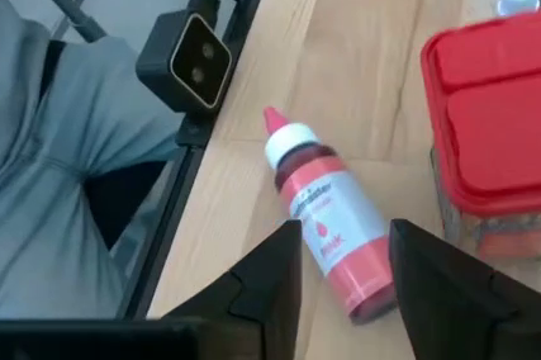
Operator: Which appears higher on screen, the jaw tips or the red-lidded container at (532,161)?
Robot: The red-lidded container at (532,161).
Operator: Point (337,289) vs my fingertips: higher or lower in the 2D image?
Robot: Lower.
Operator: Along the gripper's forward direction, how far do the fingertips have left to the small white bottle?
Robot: About 9.9 cm.
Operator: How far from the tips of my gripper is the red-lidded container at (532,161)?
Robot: About 5.3 cm.
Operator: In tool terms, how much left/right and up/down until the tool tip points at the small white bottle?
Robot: 8.4 cm right and 6.1 cm up.
